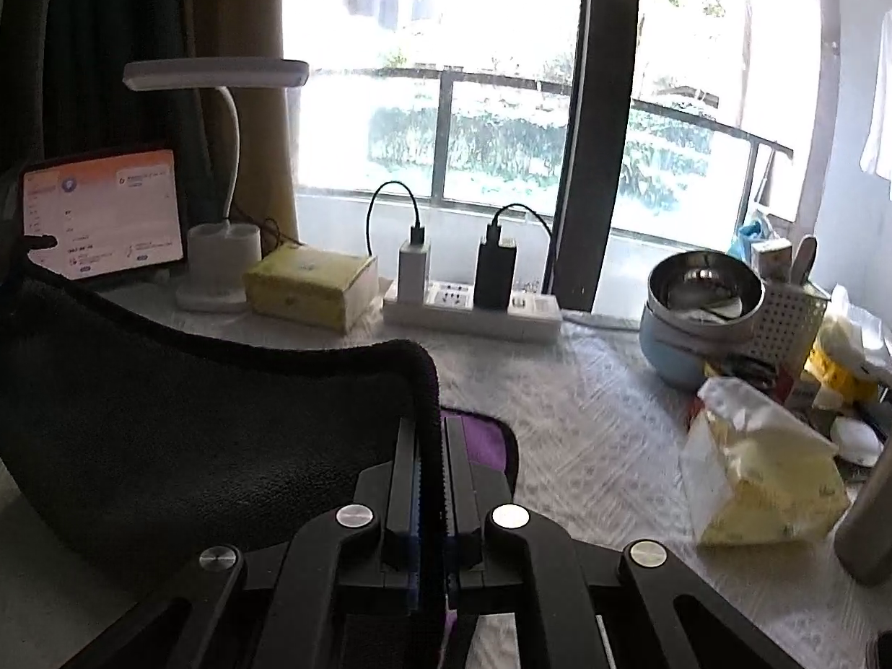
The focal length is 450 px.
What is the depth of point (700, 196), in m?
1.811
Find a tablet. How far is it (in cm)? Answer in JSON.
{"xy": [110, 216], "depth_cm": 46.5}
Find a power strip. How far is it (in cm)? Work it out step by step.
Pixel: (532, 317)
Endpoints: (383, 299), (561, 321)
Apparent size = √((561 - 383)² + (321 - 299)²) = 179 px
Real size ≈ 19.0 cm
Distance = focal length × real size / apparent size = 450 × 19.0 / 179 = 47.8 cm
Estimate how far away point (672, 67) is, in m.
1.514
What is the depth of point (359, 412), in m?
0.146
